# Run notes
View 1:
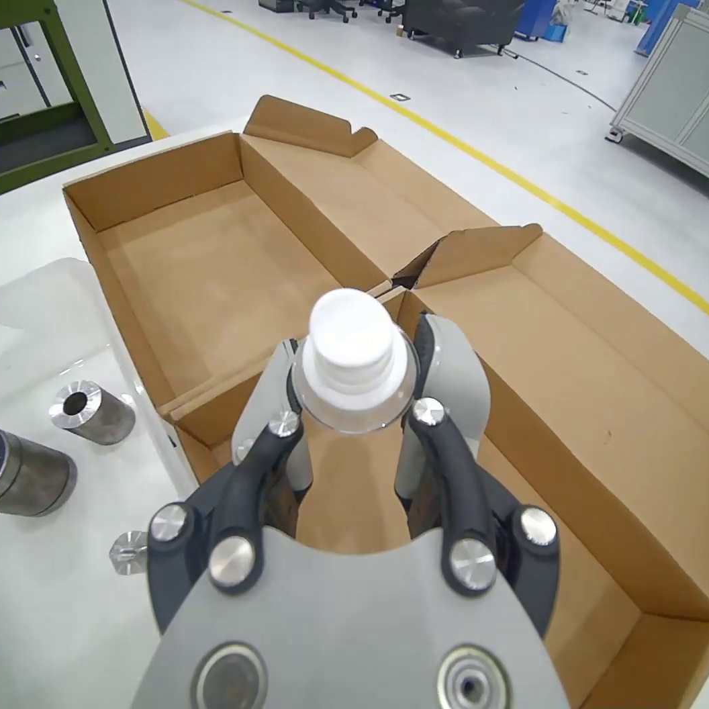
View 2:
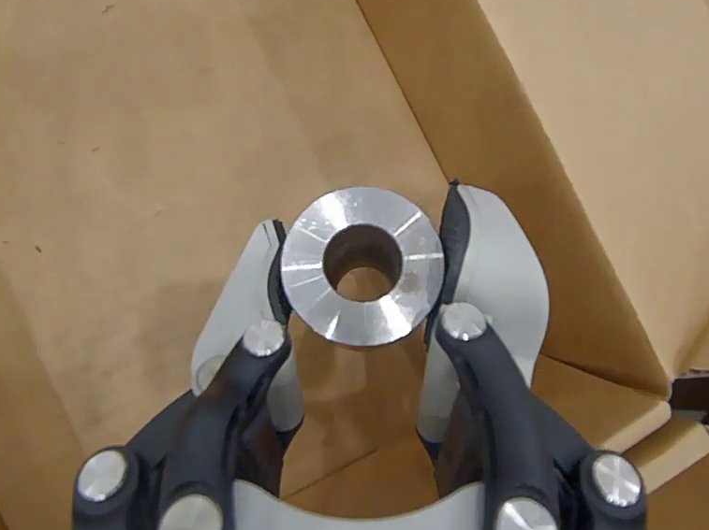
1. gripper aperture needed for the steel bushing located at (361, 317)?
40 millimeters
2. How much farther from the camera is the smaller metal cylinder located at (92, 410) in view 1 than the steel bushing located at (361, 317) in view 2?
125 millimeters
